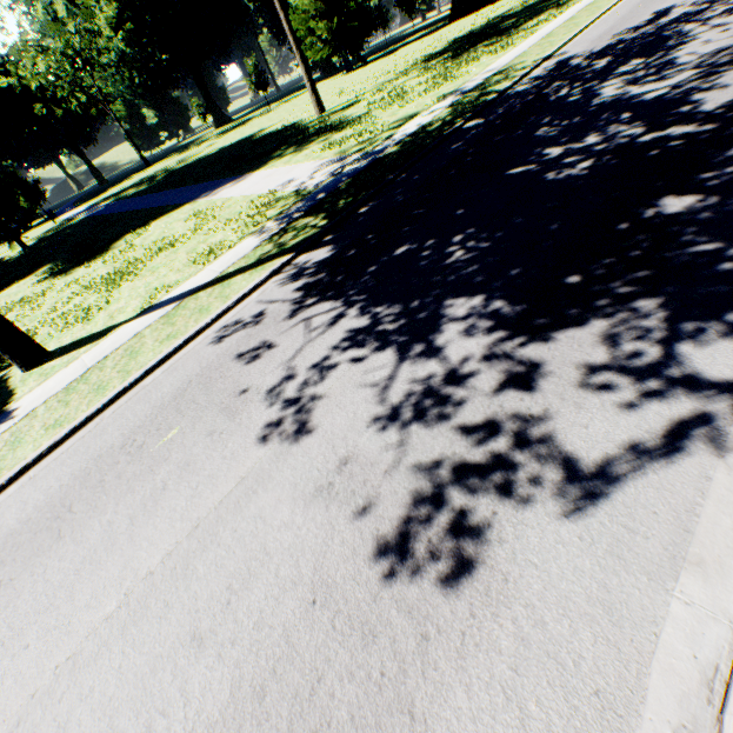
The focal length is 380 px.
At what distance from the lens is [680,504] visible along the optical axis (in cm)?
296

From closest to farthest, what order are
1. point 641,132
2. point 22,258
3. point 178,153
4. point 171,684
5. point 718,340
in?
point 171,684, point 718,340, point 641,132, point 22,258, point 178,153

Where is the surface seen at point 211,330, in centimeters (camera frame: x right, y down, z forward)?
(-342, -80, 823)

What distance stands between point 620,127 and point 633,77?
367 cm

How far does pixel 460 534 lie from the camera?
3.35 m

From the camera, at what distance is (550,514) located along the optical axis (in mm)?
3222

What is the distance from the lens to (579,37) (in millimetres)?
16177

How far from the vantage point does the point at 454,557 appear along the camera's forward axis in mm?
3237

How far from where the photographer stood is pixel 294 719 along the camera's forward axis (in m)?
2.79

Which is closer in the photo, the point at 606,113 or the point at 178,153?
the point at 606,113

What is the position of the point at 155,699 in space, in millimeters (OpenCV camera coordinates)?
(-1819, 2870, 3220)

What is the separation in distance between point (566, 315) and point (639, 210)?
8.72ft

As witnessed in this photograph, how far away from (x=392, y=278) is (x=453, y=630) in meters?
5.53

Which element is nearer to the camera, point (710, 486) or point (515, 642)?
point (515, 642)

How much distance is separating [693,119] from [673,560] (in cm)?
870

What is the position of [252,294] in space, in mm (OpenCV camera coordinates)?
(-2695, -1690, 8830)

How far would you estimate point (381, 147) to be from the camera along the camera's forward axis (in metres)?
14.1

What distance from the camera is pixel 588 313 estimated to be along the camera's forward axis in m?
4.70

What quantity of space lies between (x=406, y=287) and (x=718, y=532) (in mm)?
4997

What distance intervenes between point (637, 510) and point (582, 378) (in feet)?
4.80

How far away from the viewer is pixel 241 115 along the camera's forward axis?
234 ft

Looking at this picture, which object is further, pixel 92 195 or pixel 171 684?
pixel 92 195

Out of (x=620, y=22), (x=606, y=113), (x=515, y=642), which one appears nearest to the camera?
(x=515, y=642)
